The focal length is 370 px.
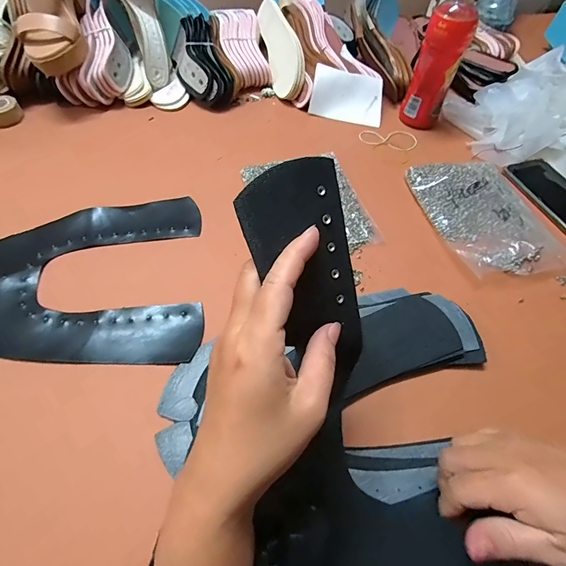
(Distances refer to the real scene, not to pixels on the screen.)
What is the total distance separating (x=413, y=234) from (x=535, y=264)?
0.500 feet

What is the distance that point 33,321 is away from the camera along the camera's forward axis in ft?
1.260

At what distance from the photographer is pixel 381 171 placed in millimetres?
557

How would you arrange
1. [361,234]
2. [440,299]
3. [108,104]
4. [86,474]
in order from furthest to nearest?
[108,104], [86,474], [361,234], [440,299]

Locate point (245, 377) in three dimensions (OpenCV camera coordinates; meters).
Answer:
(-0.018, 0.045, 0.184)

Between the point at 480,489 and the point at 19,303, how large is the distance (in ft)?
1.476

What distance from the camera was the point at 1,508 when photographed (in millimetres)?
463

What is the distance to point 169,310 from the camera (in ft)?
1.318

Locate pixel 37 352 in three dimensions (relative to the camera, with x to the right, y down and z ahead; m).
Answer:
(-0.238, 0.066, 0.363)

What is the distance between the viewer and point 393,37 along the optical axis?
2.344ft

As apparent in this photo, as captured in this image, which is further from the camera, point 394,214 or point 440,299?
point 394,214

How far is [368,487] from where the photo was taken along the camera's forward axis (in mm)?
310

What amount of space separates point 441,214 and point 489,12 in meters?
0.621

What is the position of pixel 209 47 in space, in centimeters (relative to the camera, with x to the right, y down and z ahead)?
(-12.7, -41.2, 61.6)

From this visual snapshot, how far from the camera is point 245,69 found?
623 millimetres

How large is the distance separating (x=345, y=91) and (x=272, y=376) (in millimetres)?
562

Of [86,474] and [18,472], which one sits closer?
[18,472]

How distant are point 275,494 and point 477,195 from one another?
1.493 feet

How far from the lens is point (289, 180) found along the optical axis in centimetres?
20.9

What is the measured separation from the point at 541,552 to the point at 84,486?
1.808ft

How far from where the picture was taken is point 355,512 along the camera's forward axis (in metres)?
0.287

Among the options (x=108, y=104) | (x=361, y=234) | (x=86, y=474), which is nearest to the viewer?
(x=361, y=234)
